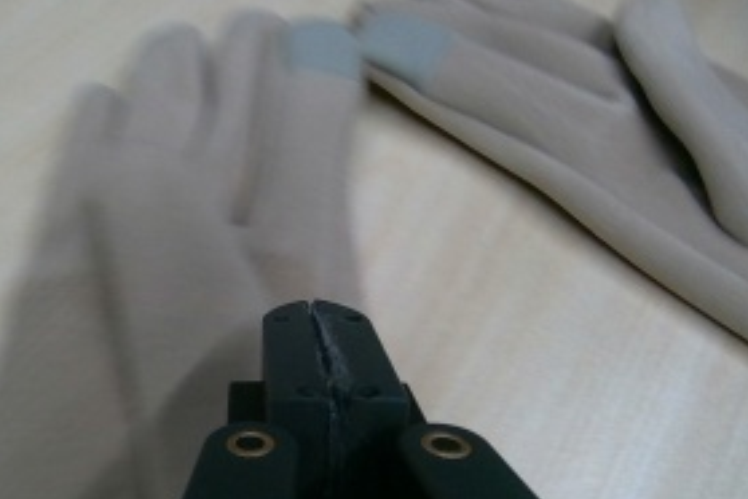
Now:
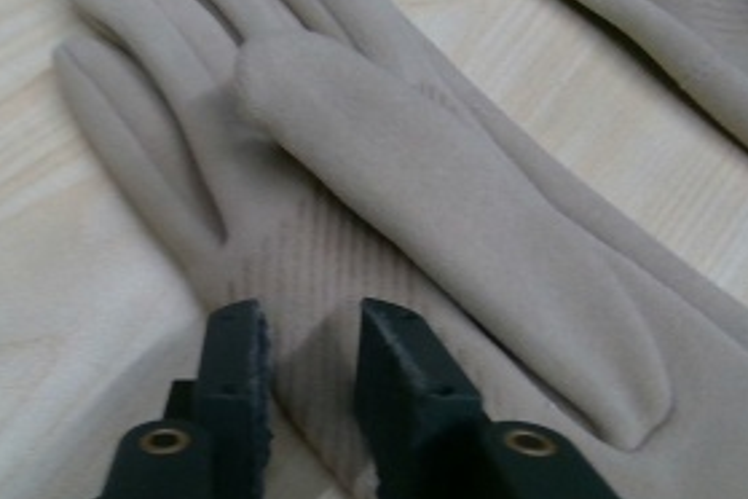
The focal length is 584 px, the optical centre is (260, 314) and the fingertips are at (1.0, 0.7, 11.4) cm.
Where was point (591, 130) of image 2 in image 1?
[517, 289]
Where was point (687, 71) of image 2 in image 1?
[598, 222]
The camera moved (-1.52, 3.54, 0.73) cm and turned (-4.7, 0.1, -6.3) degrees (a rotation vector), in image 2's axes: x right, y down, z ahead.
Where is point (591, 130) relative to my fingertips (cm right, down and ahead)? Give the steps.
Same point in image 1: (517, 289)
Lens distortion: small
Corrected for the turn = (517, 289) rotated by (4.7, -0.1, 6.3) degrees = (521, 269)
Disparity in y = 269 − 130 = 139 px
Pixels from centre = 269 − 314 = -45 px
Depth = (focal length × move down − pixels from centre × move ahead) / disparity = (584 × 3.54 − (-45) × 0.73) / 139 = (2067.36 − (-32.85)) / 139 = 2100.21 / 139 = 15.1 cm
Right of the camera = (x − centre x) × depth / focal length = (591 − 260) × 15.1 / 584 = 8.6 cm
Down from the camera = (y − centre y) × depth / focal length = (130 − 314) × 15.1 / 584 = -4.8 cm
From the fingertips = (right, down, depth) − fingertips = (8.6, -4.8, 15.1) − (1.0, 0.7, 11.4) = (7.6, -5.5, 3.7) cm
Is that point where the fingertips would close? no
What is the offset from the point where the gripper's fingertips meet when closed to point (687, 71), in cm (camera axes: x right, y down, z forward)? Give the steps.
Same point in image 1: (598, 222)
Lens distortion: small
Corrected for the turn = (598, 222) rotated by (4.7, -0.1, 6.3) degrees = (612, 211)
Disparity in y = 211 − 71 = 140 px
Pixels from centre = 211 − 314 = -103 px
Depth = (focal length × move down − pixels from centre × move ahead) / disparity = (584 × 3.54 − (-103) × 0.73) / 140 = (2067.36 − (-75.19)) / 140 = 2142.55 / 140 = 15.3 cm
Right of the camera ≈ 11.3 cm
Down from the camera ≈ -6.5 cm
From the fingertips = (right, down, depth) − fingertips = (11.3, -6.5, 15.3) − (1.0, 0.7, 11.4) = (10.3, -7.2, 3.9) cm
Is that point where the fingertips would close? no
